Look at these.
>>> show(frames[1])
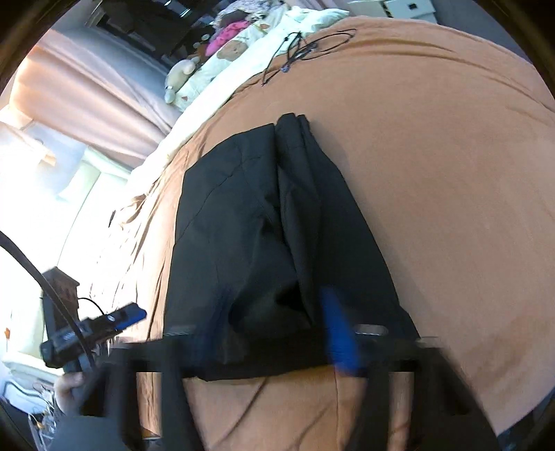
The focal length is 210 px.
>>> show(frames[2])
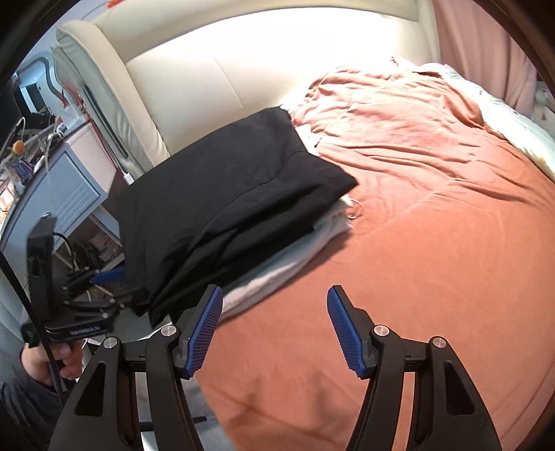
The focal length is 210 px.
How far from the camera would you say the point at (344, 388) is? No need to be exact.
Around 8 inches.
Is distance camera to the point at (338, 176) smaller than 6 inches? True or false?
False.
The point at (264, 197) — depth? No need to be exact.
Around 9 inches.
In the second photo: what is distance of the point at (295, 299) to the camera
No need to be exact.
Around 12 inches.
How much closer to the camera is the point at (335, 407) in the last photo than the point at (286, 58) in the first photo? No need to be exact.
13 inches.
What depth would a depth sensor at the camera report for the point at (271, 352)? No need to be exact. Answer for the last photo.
Around 11 inches.
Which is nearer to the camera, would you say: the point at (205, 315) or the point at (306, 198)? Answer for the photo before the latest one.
The point at (205, 315).
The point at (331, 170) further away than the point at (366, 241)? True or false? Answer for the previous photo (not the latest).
True.
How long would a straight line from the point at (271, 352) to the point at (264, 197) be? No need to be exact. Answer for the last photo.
Around 8 inches.
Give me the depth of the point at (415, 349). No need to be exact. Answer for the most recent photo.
Around 3 inches.
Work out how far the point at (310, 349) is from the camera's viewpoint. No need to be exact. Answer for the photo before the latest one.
Around 6 inches.
